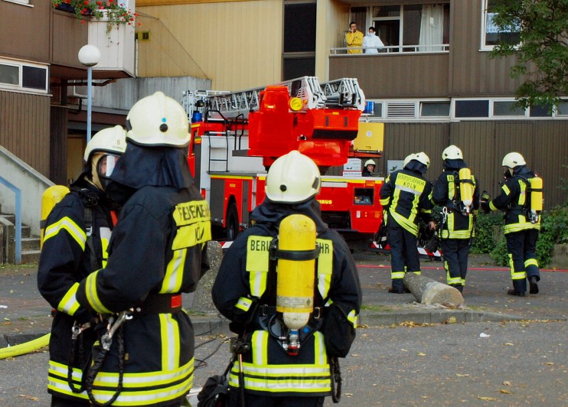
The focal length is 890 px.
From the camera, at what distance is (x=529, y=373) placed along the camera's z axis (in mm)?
7453

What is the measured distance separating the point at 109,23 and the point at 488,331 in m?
13.0

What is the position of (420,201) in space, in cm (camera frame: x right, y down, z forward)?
(179, -3, 1168)

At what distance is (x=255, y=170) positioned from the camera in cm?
1759

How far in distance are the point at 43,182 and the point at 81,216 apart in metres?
12.6

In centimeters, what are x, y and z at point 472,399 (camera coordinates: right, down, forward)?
(139, 145, 657)

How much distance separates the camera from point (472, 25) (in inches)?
901

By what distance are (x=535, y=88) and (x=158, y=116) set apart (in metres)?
15.5

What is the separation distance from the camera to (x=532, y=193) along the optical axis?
11.8 m

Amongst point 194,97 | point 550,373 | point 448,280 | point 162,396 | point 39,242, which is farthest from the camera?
point 194,97

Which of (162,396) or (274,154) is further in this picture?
(274,154)

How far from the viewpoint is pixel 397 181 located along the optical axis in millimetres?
11578

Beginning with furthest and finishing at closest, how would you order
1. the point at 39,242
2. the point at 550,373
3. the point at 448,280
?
1. the point at 39,242
2. the point at 448,280
3. the point at 550,373

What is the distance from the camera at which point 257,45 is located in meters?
25.7

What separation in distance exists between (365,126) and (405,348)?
8981 millimetres

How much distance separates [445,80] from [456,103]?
28.0 inches

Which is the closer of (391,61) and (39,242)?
(39,242)

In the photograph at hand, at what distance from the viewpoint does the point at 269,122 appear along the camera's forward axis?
50.9 ft

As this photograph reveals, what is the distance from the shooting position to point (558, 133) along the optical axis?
22.0 metres

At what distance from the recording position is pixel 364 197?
51.5 feet

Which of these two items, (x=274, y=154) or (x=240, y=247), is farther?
(x=274, y=154)

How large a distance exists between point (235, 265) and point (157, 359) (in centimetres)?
58

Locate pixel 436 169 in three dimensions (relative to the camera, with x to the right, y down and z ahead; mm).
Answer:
(4026, -894, 23578)
